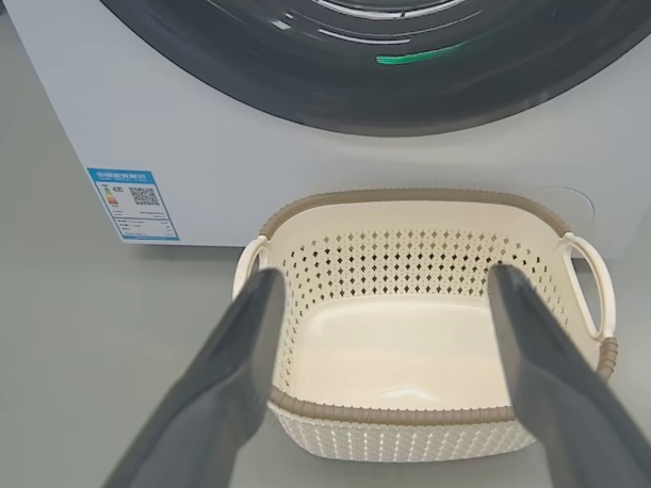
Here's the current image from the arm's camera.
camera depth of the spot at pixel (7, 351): 22.7 inches
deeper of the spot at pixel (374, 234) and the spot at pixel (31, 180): the spot at pixel (31, 180)
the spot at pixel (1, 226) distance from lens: 27.6 inches
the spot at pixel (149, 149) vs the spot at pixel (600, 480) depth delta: 18.0 inches
